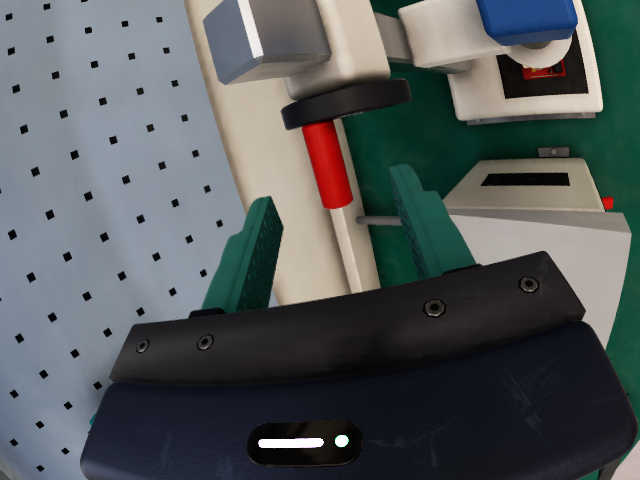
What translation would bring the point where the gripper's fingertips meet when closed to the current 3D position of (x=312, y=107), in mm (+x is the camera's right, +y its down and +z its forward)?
(-10, -47, 0)

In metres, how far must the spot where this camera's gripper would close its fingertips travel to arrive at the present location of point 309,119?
0.04

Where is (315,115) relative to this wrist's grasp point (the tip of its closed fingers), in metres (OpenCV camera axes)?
(-0.009, -0.043, 0.001)

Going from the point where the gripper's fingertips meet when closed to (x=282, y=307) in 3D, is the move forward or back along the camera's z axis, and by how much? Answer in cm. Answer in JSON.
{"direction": "back", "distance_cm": 8.1}

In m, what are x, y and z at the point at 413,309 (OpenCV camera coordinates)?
(0.018, 0.014, 0.059)

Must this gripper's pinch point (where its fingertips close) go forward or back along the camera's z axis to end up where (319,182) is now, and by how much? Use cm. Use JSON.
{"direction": "forward", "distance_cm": 1.9}

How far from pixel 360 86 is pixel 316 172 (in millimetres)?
52

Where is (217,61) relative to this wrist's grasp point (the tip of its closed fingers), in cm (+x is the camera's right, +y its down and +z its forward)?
(-5.5, -6.4, -2.4)

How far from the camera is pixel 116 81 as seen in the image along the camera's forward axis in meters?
0.29

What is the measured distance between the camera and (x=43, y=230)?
0.24 meters

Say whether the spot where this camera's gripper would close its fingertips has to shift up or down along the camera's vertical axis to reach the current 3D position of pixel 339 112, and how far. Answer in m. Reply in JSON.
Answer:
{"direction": "up", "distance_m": 0.043}

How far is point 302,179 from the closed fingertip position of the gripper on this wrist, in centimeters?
41.0

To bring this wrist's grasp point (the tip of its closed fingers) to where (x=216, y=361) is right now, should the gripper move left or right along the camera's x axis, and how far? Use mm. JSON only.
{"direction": "left", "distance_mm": 29}

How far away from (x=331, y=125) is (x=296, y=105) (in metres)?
0.02

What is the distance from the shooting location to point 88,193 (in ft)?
0.97

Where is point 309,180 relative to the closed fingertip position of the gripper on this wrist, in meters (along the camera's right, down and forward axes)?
(-0.025, -0.087, 0.412)

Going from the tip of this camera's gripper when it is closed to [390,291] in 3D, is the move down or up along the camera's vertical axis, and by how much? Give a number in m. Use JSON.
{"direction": "down", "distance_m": 0.031}

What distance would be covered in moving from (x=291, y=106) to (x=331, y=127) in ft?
0.08

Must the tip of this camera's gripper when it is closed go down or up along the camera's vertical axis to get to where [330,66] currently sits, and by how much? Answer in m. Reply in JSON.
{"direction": "up", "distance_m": 0.071}

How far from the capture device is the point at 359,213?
0.61 meters
